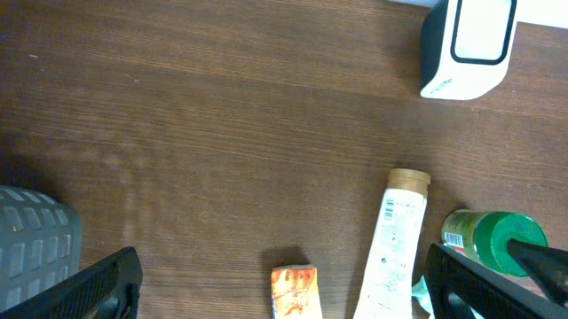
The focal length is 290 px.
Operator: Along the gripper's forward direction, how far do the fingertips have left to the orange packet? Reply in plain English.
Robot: 6 inches or so.
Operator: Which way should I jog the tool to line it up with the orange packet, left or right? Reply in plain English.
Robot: Looks like right.
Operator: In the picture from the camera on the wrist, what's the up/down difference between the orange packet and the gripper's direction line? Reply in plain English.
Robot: You need 9 inches down.
